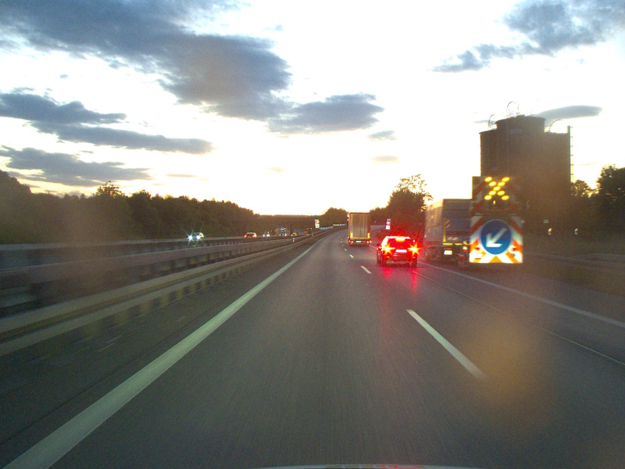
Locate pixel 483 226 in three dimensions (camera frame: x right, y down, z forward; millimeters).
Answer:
(7401, -334, 27032)

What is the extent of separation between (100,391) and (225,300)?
27.3 feet

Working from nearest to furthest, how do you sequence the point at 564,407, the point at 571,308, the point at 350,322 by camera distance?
the point at 564,407 < the point at 350,322 < the point at 571,308

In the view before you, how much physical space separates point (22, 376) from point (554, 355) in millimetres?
6134

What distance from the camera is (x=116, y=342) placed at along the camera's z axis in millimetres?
9129

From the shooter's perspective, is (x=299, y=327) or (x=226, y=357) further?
(x=299, y=327)

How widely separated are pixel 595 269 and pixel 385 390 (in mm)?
16933

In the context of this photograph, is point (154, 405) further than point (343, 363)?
No

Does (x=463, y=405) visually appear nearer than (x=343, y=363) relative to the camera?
Yes

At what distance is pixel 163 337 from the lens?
30.7 ft

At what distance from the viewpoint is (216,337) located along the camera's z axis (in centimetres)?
942

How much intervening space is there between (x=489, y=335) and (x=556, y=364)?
7.55 ft

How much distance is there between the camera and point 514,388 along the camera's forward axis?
629 centimetres

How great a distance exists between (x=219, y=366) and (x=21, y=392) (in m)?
2.07

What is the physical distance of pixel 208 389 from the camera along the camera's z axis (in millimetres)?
6270

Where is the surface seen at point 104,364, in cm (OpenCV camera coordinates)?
(-246, 147, 762)

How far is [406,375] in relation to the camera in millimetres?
6965

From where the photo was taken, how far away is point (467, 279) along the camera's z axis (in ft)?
71.4

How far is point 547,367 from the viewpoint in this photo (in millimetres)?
7294

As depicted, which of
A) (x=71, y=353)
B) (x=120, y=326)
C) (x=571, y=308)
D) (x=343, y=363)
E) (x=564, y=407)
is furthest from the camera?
(x=571, y=308)

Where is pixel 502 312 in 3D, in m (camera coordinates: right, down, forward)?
(3.85, 1.50, 12.64)

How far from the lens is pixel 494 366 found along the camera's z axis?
23.9 ft

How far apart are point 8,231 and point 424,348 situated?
3186 inches
